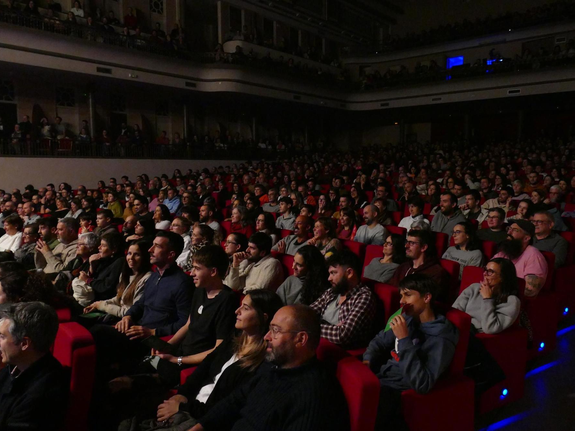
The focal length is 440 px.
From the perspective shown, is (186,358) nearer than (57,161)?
Yes

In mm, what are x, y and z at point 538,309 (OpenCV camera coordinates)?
(1452, 547, 2529)

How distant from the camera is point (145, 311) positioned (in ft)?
8.52

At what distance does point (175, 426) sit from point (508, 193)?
404 cm

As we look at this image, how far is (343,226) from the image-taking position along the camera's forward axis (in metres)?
4.24

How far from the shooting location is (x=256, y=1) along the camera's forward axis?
14.0m

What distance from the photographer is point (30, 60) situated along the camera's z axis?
30.1 ft

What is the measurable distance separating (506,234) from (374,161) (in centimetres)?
761

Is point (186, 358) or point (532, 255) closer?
point (186, 358)

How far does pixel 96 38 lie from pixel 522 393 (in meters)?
10.7

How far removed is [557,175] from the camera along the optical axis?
6008 millimetres

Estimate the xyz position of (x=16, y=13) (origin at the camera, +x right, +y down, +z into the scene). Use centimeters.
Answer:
(-530, -397, 887)

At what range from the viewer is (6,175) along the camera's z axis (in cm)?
903

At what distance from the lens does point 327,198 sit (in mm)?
4724

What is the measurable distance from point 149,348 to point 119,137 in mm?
9945

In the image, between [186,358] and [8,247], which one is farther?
[8,247]

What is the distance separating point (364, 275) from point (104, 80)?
1009cm

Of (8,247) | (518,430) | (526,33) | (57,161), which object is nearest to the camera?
(518,430)

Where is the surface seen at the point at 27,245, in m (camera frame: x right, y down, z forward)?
(-2.21, 0.25, 3.84)

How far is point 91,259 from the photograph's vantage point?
2.99 meters

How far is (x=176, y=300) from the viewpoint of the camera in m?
2.49

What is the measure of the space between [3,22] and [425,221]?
29.6ft

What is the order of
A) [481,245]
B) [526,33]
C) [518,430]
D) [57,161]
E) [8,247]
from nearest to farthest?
[518,430] → [481,245] → [8,247] → [57,161] → [526,33]
